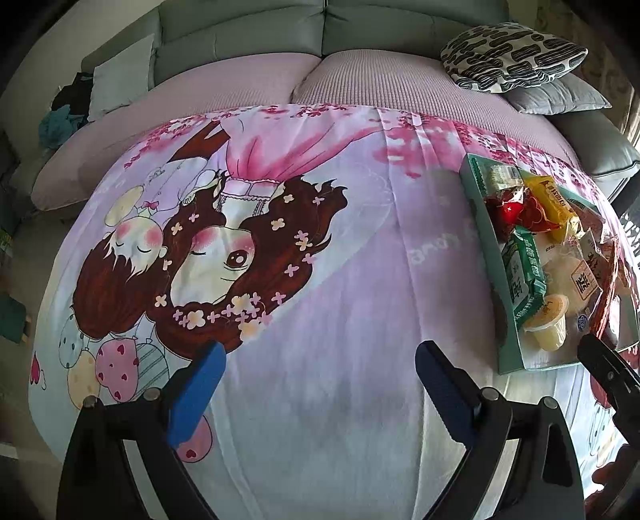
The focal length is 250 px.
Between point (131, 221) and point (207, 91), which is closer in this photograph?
point (131, 221)

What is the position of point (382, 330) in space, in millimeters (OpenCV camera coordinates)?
(45, 39, 168)

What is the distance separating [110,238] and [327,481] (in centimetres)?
32.7

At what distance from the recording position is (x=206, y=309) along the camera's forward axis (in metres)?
0.181

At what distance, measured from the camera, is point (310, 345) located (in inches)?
6.52

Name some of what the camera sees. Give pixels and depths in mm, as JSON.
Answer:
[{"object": "bare cartoon-print cloth", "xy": [340, 280], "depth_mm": 187}]

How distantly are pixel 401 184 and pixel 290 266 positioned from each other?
0.143 m

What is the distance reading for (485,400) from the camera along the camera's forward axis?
0.061m

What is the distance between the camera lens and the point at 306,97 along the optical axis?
15.56 inches

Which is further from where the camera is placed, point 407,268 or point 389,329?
point 407,268

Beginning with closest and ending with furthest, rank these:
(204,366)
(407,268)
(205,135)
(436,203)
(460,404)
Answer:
(460,404)
(204,366)
(407,268)
(436,203)
(205,135)

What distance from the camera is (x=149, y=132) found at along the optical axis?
0.345 meters

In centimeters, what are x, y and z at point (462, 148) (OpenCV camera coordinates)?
(19.7, -17.5, 26.3)

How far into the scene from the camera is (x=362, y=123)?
11.42 inches

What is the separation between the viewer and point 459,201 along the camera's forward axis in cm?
22.0

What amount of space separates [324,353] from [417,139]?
28.8 centimetres

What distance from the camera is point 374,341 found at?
16.4cm

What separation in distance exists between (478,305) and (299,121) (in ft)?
1.045
